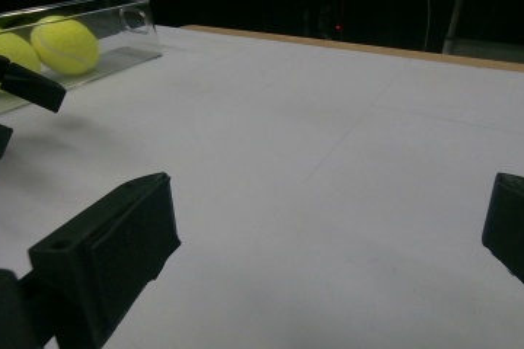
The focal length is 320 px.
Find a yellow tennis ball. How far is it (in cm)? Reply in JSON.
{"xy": [63, 41], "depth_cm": 34.0}
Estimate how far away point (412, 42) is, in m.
1.387
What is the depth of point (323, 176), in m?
0.224
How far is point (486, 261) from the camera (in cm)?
16.5
